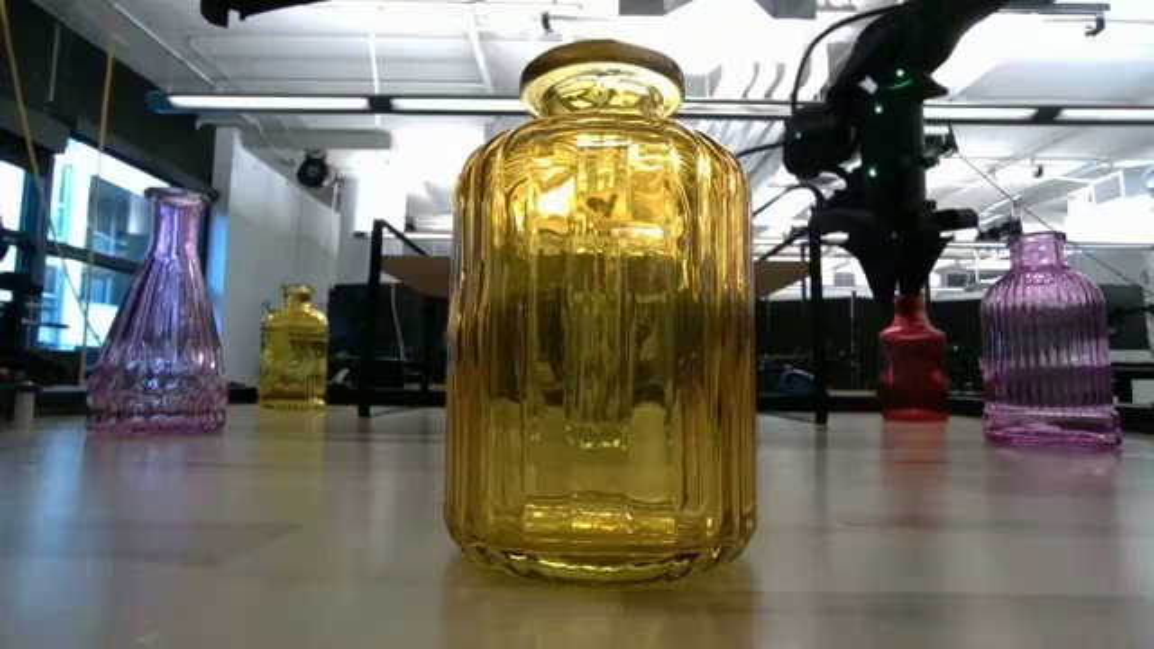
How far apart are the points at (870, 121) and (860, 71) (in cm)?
5.0
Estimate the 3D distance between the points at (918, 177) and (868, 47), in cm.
13.4
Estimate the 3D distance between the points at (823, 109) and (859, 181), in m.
0.093
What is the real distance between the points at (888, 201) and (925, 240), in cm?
6.1
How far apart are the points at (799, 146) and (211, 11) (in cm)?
57.2
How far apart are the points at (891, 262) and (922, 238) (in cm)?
6.3
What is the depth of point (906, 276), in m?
0.602
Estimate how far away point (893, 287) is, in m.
0.573
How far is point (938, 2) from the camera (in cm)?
54.1
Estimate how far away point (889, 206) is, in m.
0.566
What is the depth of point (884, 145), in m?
0.565
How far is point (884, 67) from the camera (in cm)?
56.3
